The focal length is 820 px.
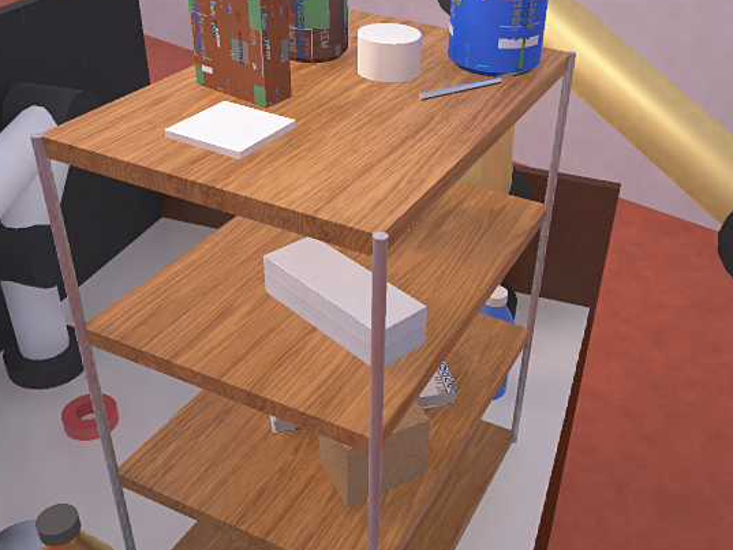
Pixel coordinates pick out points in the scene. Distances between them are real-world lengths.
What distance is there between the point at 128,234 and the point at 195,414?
0.655 m

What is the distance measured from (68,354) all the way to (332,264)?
57.7 cm

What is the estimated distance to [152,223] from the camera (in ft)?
4.753

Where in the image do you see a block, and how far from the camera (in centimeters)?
(341, 299), 62.9 centimeters

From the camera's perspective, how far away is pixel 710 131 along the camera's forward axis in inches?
32.67

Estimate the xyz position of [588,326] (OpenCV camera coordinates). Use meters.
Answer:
(0.354, 0.082, 1.278)

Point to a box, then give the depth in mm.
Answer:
(240, 36), 599 mm

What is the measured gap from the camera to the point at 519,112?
647mm

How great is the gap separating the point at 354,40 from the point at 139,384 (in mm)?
582

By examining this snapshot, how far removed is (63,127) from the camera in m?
0.581

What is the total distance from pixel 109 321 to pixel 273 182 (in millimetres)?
226

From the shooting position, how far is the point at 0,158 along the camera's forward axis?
3.074 ft

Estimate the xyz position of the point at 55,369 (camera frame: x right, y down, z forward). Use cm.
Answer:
(-39.6, 12.0, 108.9)

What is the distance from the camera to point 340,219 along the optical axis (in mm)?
482

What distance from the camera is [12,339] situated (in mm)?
1134

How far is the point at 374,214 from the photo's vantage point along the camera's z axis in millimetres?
487
